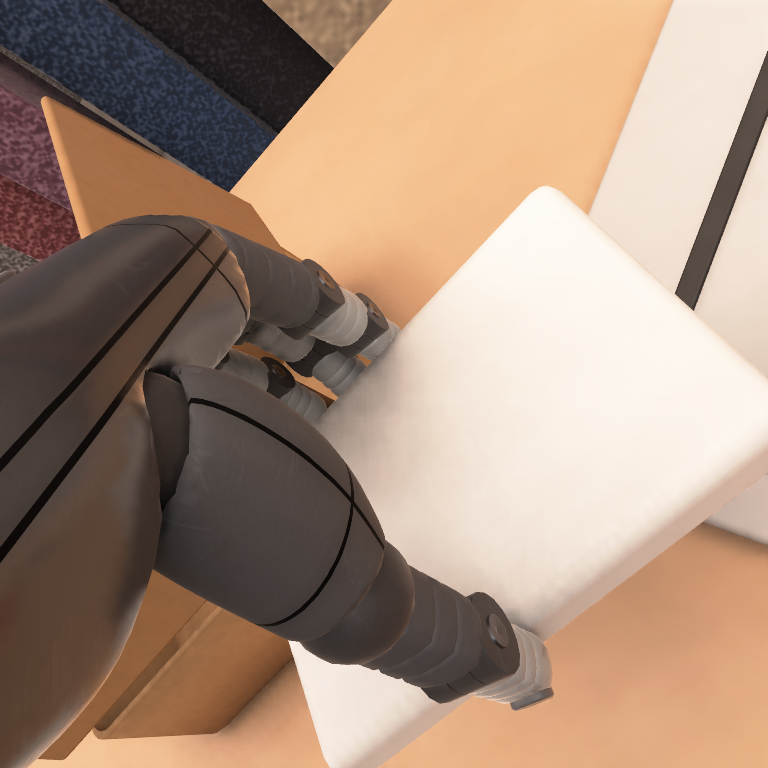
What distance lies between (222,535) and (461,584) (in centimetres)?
7.4

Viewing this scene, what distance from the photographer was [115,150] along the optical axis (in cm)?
23.8

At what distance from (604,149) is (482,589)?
8.28 inches

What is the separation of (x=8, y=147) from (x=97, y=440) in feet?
1.788

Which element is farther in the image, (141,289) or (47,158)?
(47,158)

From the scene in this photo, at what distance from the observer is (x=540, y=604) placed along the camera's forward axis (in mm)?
127

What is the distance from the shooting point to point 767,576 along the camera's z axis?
0.635ft

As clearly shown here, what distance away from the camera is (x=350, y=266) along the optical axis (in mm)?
360

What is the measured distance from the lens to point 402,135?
0.367 m

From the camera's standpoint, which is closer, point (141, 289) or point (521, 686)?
point (141, 289)

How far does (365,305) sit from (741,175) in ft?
0.482

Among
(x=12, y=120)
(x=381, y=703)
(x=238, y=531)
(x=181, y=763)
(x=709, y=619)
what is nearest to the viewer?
(x=238, y=531)

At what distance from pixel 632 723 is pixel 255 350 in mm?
235

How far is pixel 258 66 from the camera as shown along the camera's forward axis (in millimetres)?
584

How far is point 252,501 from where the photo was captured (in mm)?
77

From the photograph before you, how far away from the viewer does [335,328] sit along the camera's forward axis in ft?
0.514

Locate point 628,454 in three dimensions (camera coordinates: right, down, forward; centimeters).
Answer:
(4.4, 1.3, 12.3)

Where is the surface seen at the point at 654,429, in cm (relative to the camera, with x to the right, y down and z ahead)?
(4.8, 0.8, 12.1)

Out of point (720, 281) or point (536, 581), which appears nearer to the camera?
point (536, 581)

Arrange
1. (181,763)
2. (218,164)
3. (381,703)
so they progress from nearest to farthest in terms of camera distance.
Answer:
(381,703) → (181,763) → (218,164)

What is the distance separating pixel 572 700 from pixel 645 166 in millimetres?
189

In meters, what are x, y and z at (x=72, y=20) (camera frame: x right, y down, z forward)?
(-0.228, -0.266, 0.499)

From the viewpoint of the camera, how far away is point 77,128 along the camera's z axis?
0.231 m
